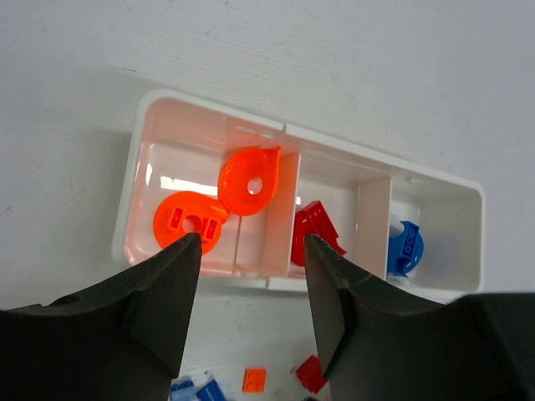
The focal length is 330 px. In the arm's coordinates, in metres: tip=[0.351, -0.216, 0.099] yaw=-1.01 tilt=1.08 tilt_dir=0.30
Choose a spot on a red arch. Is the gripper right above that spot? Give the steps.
Red arch: at (316, 225)
Spot straight below the gripper: (210, 243)
Error right in the picture ≈ 0.081 m
Error up in the picture ≈ 0.013 m
Picture right, in the arm's axes = (cos(yaw), sin(yaw)) = (cos(-1.01), sin(-1.01)) = (0.532, -0.847)
Picture up, in the arm's axes = (-sin(yaw), cos(yaw)) = (0.847, 0.532)
Move = error right × picture right + error up × picture up = 0.081 × (0.532, -0.847) + 0.013 × (0.847, 0.532) = (0.054, -0.062) m
Goal = tip + move = (0.351, -0.216) + (0.054, -0.062) = (0.405, -0.278) m
Distance to move = √(0.054² + (-0.062)²) = 0.082 m
Lined up (within 0.02 m)? 0.082 ≥ 0.02, so no
